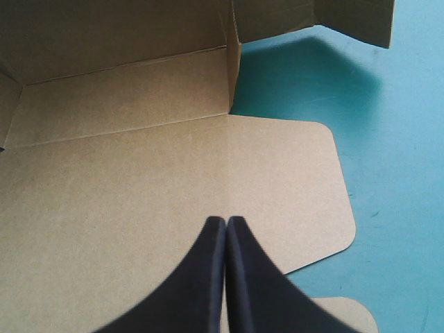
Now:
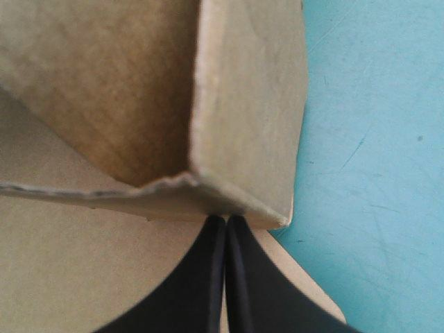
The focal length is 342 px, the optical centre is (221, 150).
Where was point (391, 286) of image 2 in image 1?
[362, 149]
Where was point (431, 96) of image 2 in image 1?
[352, 46]
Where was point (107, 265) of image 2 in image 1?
[151, 197]
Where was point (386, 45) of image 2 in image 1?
[316, 29]
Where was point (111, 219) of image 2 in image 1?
[148, 168]
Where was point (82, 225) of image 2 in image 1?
[125, 177]
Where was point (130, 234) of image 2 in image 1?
[165, 173]
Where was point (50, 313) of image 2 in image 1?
[108, 242]
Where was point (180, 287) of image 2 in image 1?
on the gripper
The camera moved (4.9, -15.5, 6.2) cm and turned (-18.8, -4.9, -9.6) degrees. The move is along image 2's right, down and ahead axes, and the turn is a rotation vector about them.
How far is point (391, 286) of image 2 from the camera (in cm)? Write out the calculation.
Same point in image 1: (362, 149)
Lens distortion: small
Corrected for the turn = (362, 149) rotated by (18.8, 4.9, 9.6) degrees = (413, 60)
Parallax in y = 60 - 286 = -226 px
Pixels from centre = 60 - 150 = -90 px
Depth = (focal length * move down - pixels from centre * move ahead) / parallax = (342 * (-15.5) - (-90) * 6.2) / (-226) = (-5301 - (-558)) / (-226) = -4743 / (-226) = 21.0 cm
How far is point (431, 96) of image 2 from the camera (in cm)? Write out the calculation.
Same point in image 1: (352, 46)
Lens distortion: small
Corrected for the turn = (352, 46) rotated by (18.8, 4.9, 9.6) degrees = (443, -70)
Parallax in y = -70 - 96 = -166 px
Pixels from centre = -70 - 150 = -220 px
Depth = (focal length * move down - pixels from centre * move ahead) / parallax = (342 * (-15.5) - (-220) * 6.2) / (-166) = (-5301 - (-1364)) / (-166) = -3937 / (-166) = 23.7 cm
